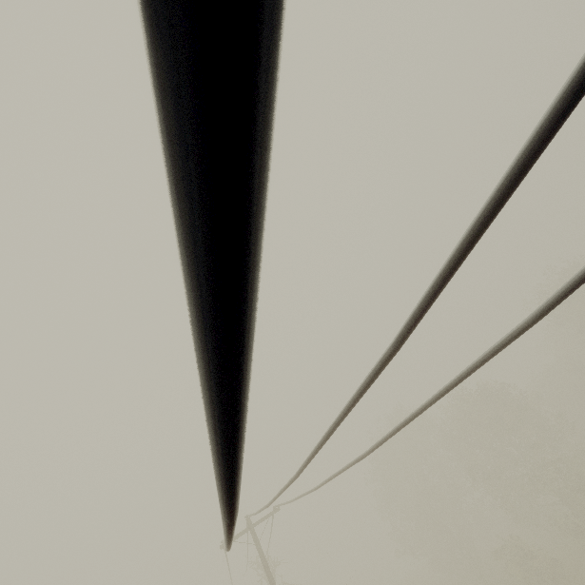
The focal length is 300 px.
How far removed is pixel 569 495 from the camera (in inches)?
966

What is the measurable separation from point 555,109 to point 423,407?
352 centimetres

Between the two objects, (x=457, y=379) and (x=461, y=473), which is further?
(x=461, y=473)

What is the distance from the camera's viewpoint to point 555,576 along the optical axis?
22431mm

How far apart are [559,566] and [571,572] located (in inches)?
26.1

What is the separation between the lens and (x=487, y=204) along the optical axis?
126cm

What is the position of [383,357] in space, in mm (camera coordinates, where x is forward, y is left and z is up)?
(2104, -620, -445)

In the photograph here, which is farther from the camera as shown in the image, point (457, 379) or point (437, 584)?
point (437, 584)

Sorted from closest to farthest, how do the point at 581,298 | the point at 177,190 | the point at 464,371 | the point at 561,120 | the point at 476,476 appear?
the point at 177,190, the point at 561,120, the point at 464,371, the point at 476,476, the point at 581,298

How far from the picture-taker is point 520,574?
22888mm

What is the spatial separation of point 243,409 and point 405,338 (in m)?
1.58

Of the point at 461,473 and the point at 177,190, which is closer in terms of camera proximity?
the point at 177,190

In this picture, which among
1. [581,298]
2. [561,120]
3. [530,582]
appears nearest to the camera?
[561,120]

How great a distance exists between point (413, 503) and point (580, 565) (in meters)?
12.8

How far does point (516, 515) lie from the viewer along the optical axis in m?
27.3
